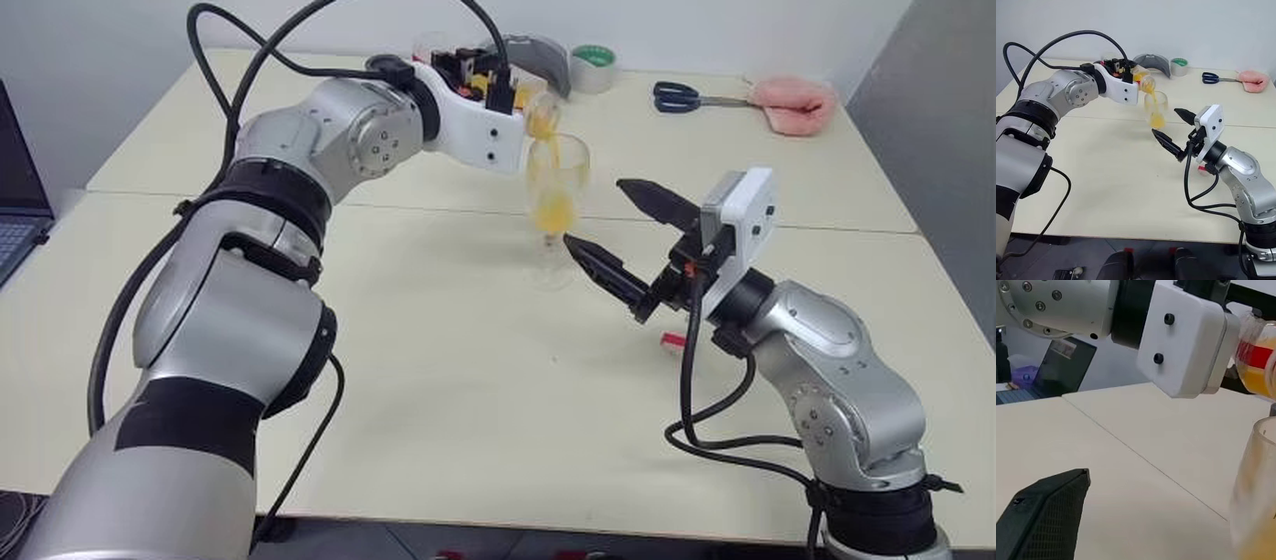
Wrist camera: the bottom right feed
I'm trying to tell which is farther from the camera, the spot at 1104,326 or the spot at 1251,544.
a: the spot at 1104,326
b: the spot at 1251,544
a

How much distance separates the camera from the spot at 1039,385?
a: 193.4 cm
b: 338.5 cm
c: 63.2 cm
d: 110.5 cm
d

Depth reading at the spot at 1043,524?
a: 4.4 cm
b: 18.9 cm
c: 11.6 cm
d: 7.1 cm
d

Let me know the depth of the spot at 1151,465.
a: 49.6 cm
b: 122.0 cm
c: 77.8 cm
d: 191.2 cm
a

